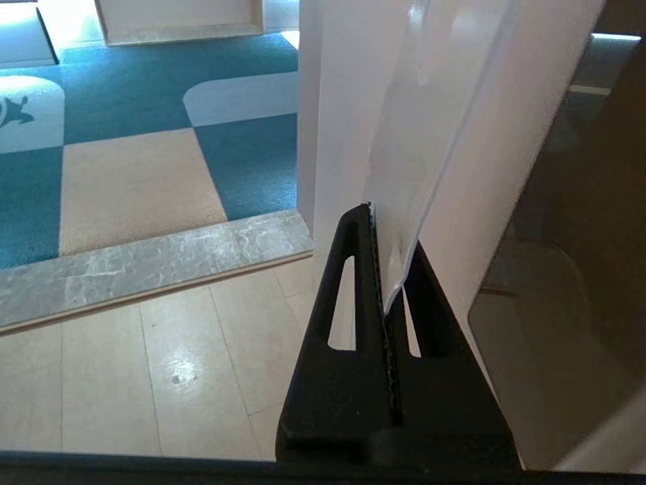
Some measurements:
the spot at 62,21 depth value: 252.4cm
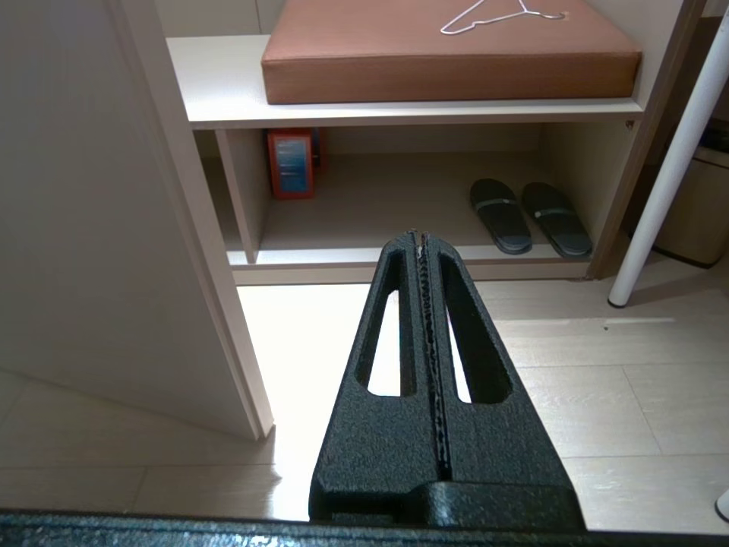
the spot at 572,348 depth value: 97.8cm
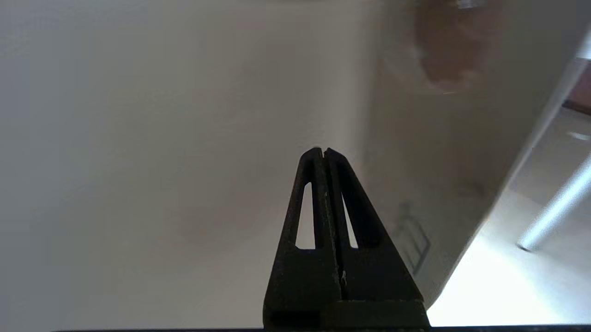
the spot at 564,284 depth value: 99.5cm
